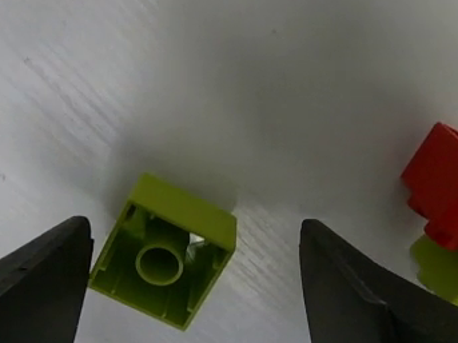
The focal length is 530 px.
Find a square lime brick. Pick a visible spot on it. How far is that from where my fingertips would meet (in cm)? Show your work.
Where the fingertips would meet: at (192, 230), depth: about 14.9 cm
Square lime brick: at (170, 246), depth: about 14.0 cm
Ahead = object depth - fingertip depth = 14.0 - 14.9 = -0.9 cm
Right of the fingertips: about -0.6 cm
Down from the fingertips: about 0.3 cm
Total distance = sqrt(ahead^2 + right^2 + down^2) = sqrt((-0.9)^2 + (-0.6)^2 + 0.3^2) = 1.1 cm
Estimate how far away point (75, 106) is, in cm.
15.1
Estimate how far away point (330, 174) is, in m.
0.15
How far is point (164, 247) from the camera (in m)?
0.14
